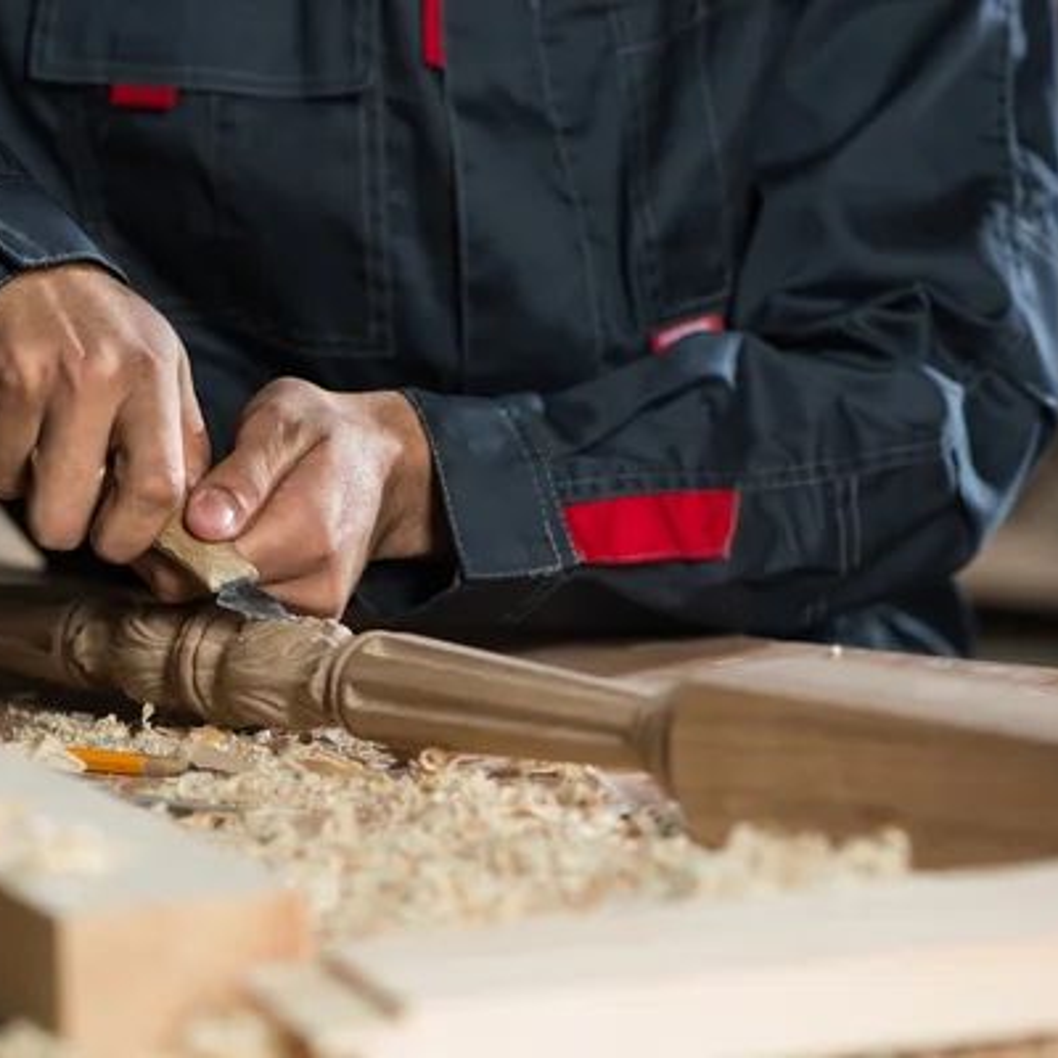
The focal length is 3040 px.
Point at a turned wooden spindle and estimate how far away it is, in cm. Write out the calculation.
Position in the image: (376, 686)
Edge pixels: (107, 649), (662, 728)
Size in pixels = √((662 - 107)² + (728 - 649)²) = 561 px
Real size ≈ 21.0 cm
Depth = focal length · real size / size in pixels = 3040 · 21.0 / 561 = 113.8 cm
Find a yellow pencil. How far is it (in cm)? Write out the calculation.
Position in the image: (128, 763)
Edge pixels: (70, 749), (186, 768)
Size in pixels = √((186 - 70)² + (768 - 749)²) = 118 px
Real size ≈ 4.5 cm
Depth = focal length · real size / size in pixels = 3040 · 4.5 / 118 = 115.9 cm
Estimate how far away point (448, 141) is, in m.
1.52
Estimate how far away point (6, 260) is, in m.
1.29
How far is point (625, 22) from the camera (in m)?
1.56
